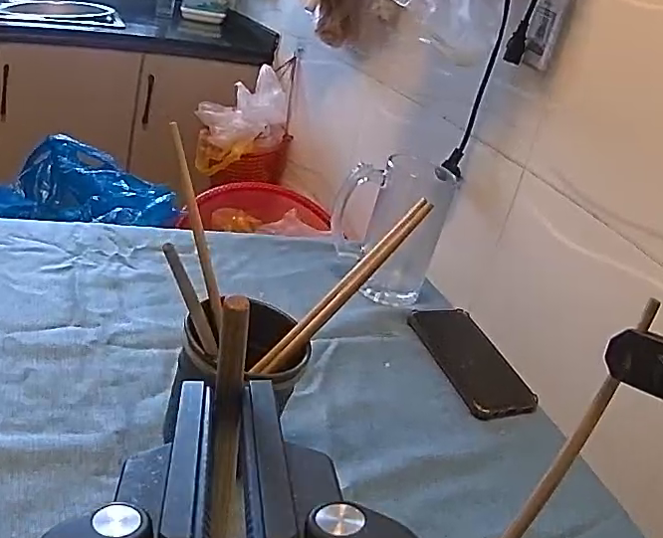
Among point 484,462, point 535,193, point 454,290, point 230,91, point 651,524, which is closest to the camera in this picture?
point 484,462

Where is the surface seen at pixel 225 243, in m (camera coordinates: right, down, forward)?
(-0.122, -0.030, 0.697)

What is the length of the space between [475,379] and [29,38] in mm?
1262

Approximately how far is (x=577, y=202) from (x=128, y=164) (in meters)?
1.18

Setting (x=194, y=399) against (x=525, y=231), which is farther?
(x=525, y=231)

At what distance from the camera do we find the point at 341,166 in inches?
47.86

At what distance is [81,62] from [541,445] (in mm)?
1312

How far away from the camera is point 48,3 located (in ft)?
5.04

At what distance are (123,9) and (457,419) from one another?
165.7 centimetres

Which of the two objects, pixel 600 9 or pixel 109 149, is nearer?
pixel 600 9

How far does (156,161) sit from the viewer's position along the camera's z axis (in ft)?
5.09

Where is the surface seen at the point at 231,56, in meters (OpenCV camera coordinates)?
(-0.246, -0.546, 1.489)

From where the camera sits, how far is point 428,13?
79.3cm

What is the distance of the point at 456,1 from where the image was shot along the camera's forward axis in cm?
79.0

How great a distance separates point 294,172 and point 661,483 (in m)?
1.06

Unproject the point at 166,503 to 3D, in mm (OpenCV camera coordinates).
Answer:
(-23, 35, 83)

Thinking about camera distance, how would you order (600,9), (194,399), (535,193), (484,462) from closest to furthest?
(194,399) → (484,462) → (600,9) → (535,193)

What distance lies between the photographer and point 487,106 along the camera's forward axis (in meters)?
0.84

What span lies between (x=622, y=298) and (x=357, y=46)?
29.44 inches

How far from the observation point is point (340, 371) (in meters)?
0.55

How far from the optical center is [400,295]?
2.259ft

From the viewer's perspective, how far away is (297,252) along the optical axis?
72.5cm

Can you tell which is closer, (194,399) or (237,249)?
(194,399)
